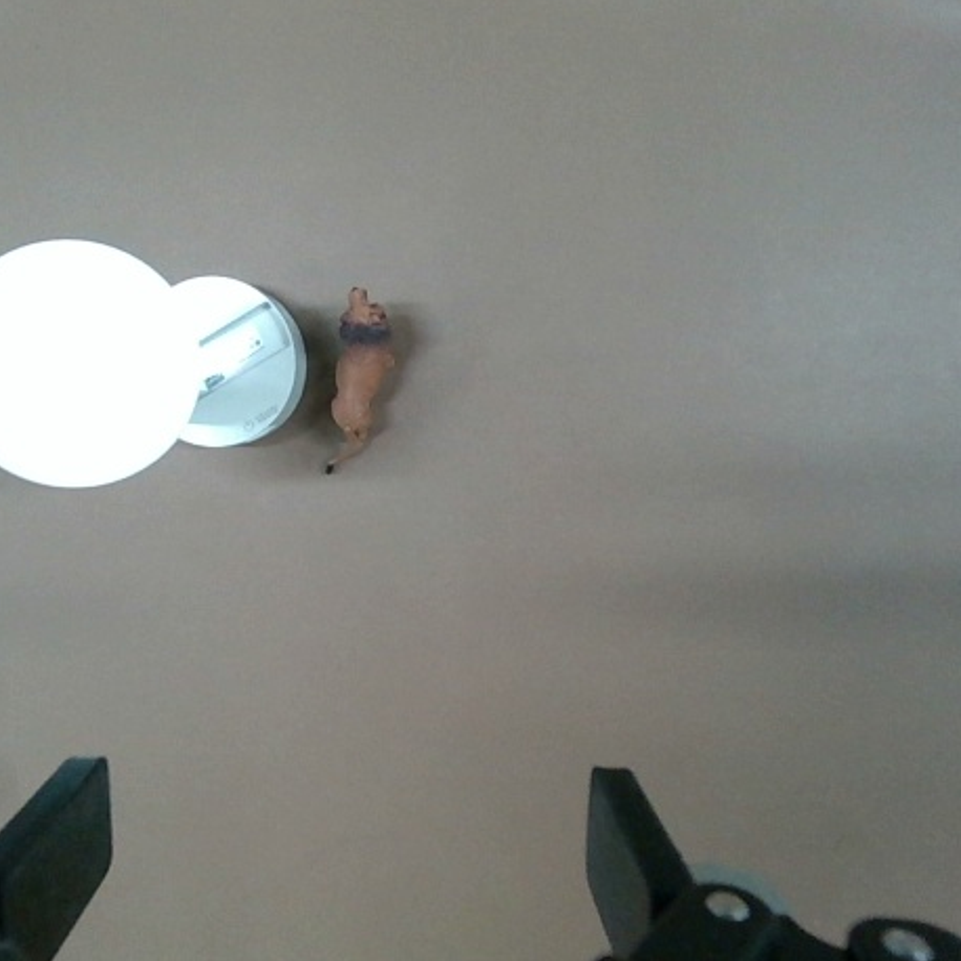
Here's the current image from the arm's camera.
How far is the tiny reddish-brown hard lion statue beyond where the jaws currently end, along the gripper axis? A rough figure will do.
362 mm
